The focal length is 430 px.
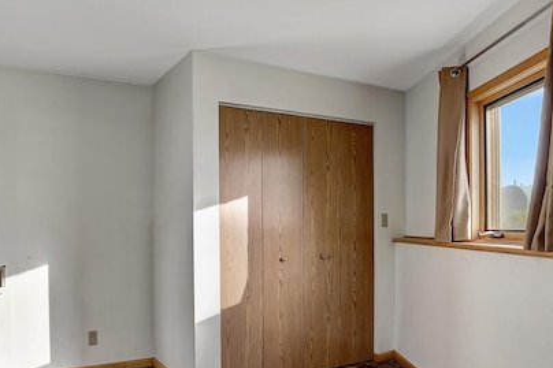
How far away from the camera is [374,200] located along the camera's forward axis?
387cm

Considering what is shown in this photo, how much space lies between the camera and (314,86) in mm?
3569

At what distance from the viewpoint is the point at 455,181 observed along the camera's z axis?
3121mm

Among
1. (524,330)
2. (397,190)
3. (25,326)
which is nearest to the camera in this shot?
(524,330)

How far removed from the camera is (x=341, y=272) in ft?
11.9

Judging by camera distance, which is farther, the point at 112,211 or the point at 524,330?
the point at 112,211

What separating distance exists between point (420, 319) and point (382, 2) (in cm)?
229

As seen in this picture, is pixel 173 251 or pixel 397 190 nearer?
pixel 173 251

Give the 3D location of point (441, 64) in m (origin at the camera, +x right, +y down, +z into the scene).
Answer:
(1.18, -0.86, 3.51)

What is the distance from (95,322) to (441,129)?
2.97 m

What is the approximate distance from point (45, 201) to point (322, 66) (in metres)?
2.34

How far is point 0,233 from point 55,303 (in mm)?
664

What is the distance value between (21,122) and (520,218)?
11.4ft

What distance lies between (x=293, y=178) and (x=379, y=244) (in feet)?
3.39

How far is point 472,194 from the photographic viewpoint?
3189 millimetres

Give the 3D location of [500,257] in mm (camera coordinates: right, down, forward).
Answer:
(1210, 418, 2561)

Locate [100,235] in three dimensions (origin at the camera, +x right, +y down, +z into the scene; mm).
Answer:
(-1421, 417, 3314)

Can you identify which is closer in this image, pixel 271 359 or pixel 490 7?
pixel 490 7

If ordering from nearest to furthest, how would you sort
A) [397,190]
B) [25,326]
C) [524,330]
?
[524,330] → [25,326] → [397,190]

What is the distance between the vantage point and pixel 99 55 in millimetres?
2974

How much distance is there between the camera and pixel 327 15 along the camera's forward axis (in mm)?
2665

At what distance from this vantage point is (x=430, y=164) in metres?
3.65

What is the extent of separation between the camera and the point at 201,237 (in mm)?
2918
